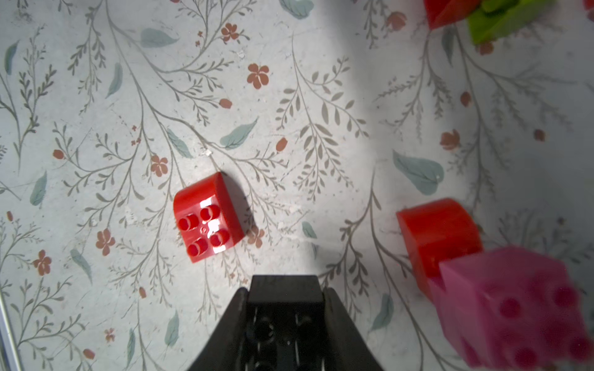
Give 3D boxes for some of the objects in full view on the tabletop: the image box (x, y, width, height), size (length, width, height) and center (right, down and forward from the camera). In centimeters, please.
- red toy brick: [173, 172, 71, 91]; [4.4, 3.5, 2.3]; [-5.8, 1.9, 13.7] cm

